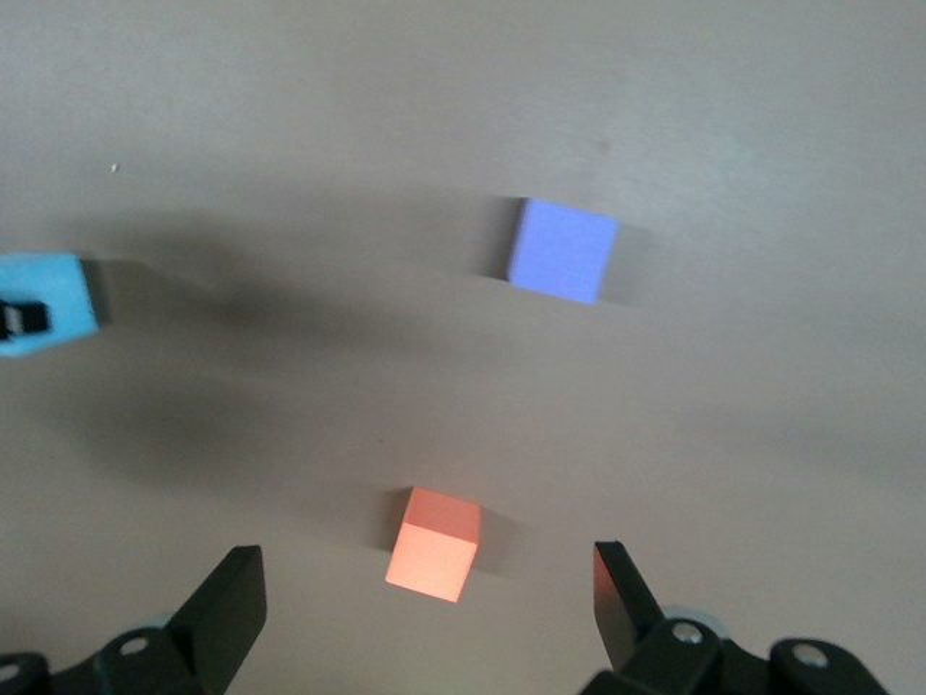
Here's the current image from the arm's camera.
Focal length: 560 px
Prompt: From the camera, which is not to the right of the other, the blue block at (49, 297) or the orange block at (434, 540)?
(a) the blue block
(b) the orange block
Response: (a)

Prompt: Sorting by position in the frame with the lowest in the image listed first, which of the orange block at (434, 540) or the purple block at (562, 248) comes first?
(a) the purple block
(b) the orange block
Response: (b)

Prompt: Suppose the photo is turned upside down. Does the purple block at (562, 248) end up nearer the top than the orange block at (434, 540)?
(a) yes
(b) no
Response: (b)

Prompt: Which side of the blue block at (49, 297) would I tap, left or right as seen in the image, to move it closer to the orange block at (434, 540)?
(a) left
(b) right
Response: (a)

